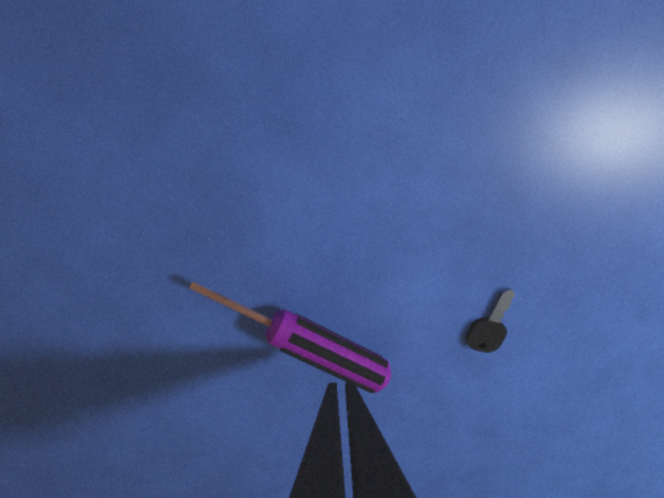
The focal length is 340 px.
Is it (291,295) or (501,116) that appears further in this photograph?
(291,295)

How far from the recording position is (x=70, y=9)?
131 mm

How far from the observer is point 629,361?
0.666ft

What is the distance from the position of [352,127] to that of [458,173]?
5.4 cm

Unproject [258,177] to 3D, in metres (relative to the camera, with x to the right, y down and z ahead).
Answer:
(-0.034, -0.033, 0.156)

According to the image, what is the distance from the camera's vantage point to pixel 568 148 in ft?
0.509

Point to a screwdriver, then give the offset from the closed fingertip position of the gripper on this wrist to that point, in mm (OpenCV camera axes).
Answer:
(317, 345), offset (-12, -16, 10)

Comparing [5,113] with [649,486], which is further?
[649,486]

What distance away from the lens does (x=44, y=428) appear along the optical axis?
21.0cm

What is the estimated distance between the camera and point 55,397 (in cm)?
20.1

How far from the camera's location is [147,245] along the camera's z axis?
0.167 meters

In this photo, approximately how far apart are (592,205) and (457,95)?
88 mm

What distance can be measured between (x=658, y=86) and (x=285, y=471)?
0.956 ft

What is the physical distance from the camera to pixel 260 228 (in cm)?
16.6

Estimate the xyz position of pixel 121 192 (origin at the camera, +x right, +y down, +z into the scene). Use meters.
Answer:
(-0.097, -0.026, 0.157)

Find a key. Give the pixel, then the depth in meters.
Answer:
(490,326), 0.186 meters

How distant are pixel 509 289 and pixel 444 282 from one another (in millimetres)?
34

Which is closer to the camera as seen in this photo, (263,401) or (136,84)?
(136,84)

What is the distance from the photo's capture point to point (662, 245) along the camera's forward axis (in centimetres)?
17.5
